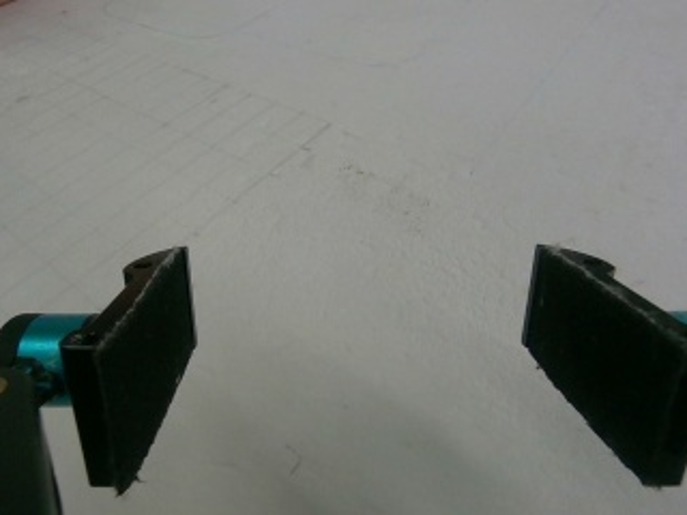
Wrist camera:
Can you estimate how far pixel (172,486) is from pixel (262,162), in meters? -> 0.15m.
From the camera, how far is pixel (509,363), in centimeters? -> 15cm.
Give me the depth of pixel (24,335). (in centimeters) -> 7cm.
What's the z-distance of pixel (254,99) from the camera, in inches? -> 10in.
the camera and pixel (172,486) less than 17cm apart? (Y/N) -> Y.
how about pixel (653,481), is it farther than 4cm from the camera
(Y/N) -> Y.
